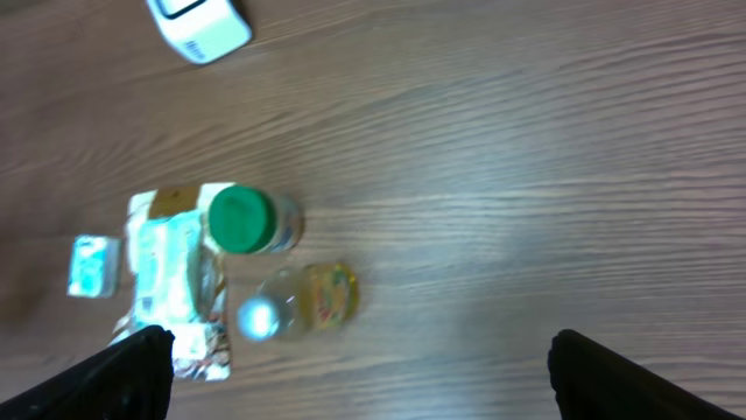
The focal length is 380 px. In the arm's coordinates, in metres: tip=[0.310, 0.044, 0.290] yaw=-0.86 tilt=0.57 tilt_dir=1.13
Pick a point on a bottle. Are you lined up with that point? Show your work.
Bottle: pixel (301, 303)
Spot straight below the gripper: (444, 268)
Gap right in the picture ≈ -0.099 m
Gap up in the picture ≈ -0.020 m
Picture right, in the arm's axes = (cos(yaw), sin(yaw)) = (cos(-0.86), sin(-0.86)) = (0.652, -0.758)
Picture up, in the arm's axes = (-sin(yaw), cos(yaw)) = (0.758, 0.652)
Move = gap right · picture right + gap up · picture up = -0.099 · (0.652, -0.758) + (-0.020) · (0.758, 0.652) = (-0.080, 0.062) m
New position = tip + move = (0.310, 0.044) + (-0.080, 0.062) = (0.230, 0.106) m
Distance to move = √((-0.080)² + 0.062²) = 0.101 m
Lined up (within 0.02 m)? 0.101 ≥ 0.02, so no
